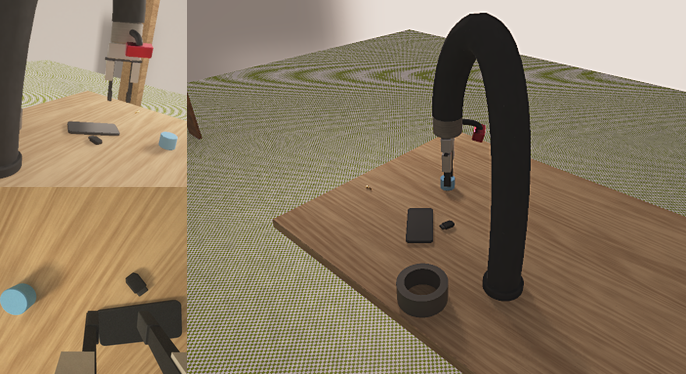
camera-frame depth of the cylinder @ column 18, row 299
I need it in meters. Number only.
0.220

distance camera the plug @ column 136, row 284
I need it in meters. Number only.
0.231

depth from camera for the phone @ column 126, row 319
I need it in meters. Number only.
0.248

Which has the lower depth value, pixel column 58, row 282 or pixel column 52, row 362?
pixel column 58, row 282

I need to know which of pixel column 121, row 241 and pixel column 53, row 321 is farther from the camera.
pixel column 53, row 321

